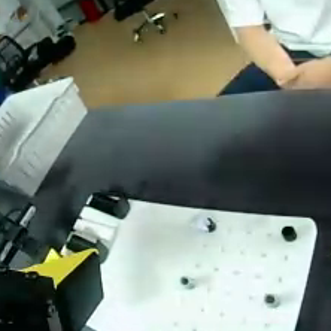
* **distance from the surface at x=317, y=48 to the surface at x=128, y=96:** 5.6 feet
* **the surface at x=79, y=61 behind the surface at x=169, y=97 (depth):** 4.9 feet
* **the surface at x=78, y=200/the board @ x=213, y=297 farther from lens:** the surface at x=78, y=200
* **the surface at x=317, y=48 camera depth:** 2.5 feet
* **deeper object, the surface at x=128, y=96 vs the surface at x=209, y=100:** the surface at x=128, y=96
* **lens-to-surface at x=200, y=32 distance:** 8.0 feet
